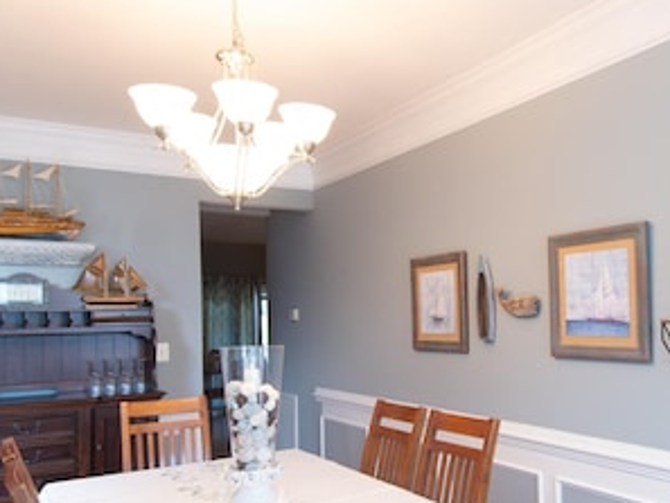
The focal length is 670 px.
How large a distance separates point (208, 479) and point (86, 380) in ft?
6.81

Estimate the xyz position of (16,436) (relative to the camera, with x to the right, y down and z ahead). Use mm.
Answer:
(-1564, 953, 3713)

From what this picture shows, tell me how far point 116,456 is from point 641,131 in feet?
10.4

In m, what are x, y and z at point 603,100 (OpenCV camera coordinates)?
(1.04, -0.58, 2.50)

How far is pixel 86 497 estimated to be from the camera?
2.27 metres

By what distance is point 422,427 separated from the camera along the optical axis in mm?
2318

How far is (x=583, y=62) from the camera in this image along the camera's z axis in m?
2.60

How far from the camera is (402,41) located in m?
2.91

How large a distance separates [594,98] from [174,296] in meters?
2.99

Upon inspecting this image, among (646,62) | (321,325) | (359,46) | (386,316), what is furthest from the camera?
(321,325)

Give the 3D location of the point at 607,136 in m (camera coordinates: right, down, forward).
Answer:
(1.04, -0.44, 2.47)

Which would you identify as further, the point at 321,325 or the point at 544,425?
the point at 321,325

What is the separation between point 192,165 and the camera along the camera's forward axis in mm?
2330

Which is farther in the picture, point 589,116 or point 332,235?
point 332,235

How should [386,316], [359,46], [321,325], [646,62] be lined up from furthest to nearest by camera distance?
1. [321,325]
2. [386,316]
3. [359,46]
4. [646,62]

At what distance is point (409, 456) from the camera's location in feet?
7.70

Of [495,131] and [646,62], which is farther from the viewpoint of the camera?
[495,131]

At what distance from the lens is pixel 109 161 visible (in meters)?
4.49

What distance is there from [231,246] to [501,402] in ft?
21.8

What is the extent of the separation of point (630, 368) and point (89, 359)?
3199mm

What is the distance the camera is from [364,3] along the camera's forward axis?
258 centimetres

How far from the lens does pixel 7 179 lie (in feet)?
14.1

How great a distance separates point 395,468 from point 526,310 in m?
0.90
